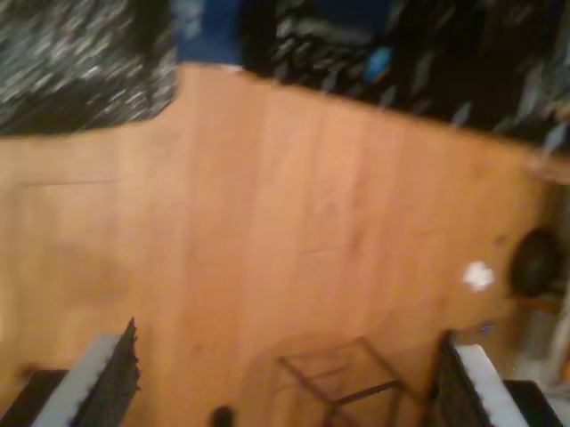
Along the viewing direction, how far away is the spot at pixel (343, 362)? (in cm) Approx. 56 cm.
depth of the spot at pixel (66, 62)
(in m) Approx. 0.27 m.
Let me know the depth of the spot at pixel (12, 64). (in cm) Approx. 26 cm.
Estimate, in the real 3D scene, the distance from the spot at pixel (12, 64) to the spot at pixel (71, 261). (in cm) Approx. 12 cm.
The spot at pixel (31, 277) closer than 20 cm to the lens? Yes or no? No.
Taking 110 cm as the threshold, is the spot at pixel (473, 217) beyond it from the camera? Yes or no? No.
